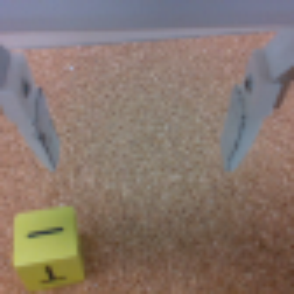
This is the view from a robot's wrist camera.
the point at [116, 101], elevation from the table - 0.000 metres
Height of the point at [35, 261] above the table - 0.035 metres
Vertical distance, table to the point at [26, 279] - 0.017 metres
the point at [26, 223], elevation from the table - 0.035 metres
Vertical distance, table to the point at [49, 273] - 0.019 metres
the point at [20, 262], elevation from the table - 0.034 metres
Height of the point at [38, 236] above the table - 0.036 metres
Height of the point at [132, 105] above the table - 0.000 metres
